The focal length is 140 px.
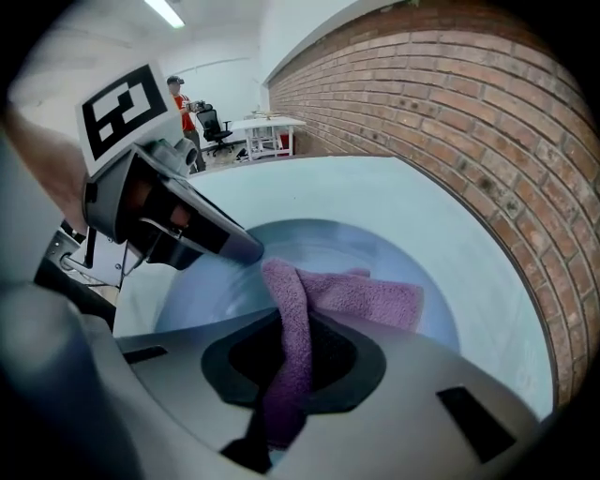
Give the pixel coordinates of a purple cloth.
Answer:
[322, 301]

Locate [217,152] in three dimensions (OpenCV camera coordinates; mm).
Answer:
(-1889, -1967, 2779)

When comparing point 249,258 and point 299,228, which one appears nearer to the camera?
point 249,258

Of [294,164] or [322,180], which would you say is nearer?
[322,180]

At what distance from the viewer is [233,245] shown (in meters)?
0.109

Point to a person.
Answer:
[185,102]

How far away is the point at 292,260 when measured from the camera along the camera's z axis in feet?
0.487

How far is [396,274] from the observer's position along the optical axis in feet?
0.416

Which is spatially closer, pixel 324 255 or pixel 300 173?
pixel 324 255

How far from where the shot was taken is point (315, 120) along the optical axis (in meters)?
1.036

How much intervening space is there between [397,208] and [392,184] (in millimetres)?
102

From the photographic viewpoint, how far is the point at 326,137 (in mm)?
952

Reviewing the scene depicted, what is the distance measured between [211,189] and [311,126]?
1.312m

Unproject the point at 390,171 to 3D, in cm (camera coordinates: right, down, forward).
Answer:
(26.4, -18.3, 33.5)

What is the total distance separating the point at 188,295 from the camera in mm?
104

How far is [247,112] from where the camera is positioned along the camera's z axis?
8.683ft

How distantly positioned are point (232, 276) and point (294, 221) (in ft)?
0.278

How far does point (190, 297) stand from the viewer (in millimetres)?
104

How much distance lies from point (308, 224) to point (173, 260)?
0.150 meters
